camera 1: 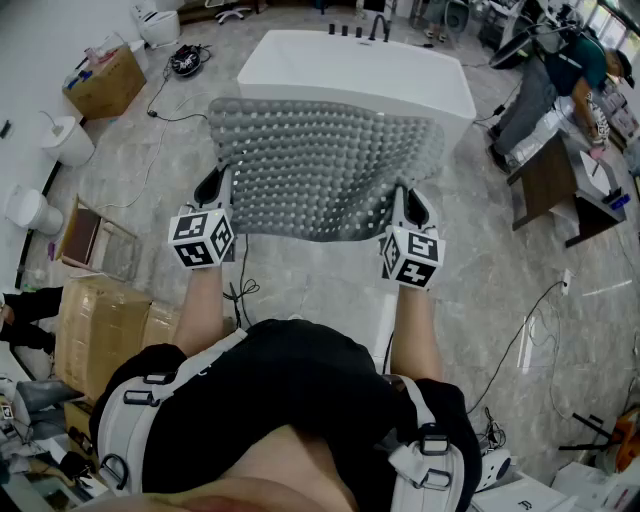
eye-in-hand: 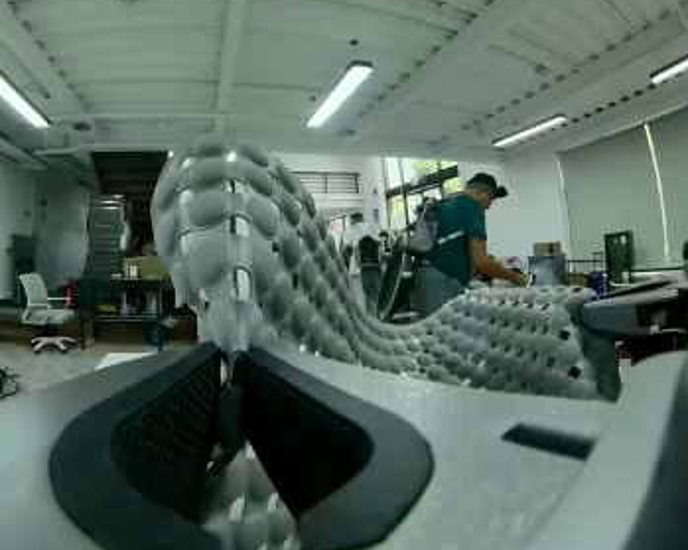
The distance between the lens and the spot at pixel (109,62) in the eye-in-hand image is 5.1 ft.
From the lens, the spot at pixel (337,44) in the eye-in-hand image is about 6.8 ft away.
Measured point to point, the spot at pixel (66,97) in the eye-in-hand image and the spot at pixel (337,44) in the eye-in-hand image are 9.0 ft apart.
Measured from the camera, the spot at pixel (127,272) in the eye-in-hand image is 10.1 ft away.
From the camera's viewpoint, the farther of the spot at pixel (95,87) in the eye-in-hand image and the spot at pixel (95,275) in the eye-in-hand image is the spot at pixel (95,275) in the eye-in-hand image.
